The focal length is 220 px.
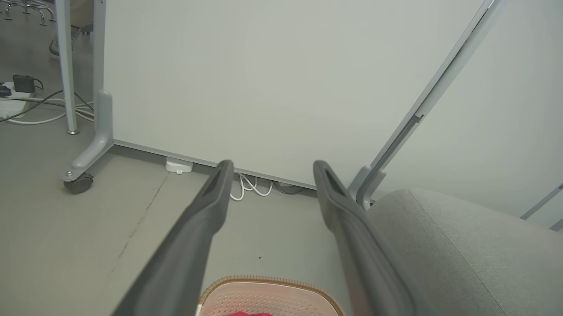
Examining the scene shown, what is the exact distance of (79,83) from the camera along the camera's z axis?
3.208 feet

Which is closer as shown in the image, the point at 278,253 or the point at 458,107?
the point at 278,253

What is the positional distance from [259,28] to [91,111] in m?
0.846

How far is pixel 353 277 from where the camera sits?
6.1 cm

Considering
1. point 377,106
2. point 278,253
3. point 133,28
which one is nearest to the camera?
point 133,28

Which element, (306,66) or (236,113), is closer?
(306,66)

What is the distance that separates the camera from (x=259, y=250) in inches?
25.65

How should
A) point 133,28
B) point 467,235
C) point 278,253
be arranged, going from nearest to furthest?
point 467,235
point 133,28
point 278,253

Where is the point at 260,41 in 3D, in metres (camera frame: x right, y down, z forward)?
(-0.056, -0.307, 0.591)

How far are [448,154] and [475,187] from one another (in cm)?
32.2

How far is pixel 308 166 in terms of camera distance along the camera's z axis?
844mm

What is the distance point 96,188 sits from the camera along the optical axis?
618mm

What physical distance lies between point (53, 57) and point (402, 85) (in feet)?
5.761

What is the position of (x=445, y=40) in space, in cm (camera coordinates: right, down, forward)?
(50.5, -34.2, 63.7)

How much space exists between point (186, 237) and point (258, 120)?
0.667 m

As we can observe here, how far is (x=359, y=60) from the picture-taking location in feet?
2.121

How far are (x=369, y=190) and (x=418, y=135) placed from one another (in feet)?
0.977

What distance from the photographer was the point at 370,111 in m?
0.743

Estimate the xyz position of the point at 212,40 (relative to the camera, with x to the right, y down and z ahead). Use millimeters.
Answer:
(-186, -304, 577)

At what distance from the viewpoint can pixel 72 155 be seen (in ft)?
2.229

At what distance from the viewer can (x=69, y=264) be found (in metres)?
0.444

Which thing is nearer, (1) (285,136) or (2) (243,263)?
(2) (243,263)

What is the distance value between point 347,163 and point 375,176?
153 mm
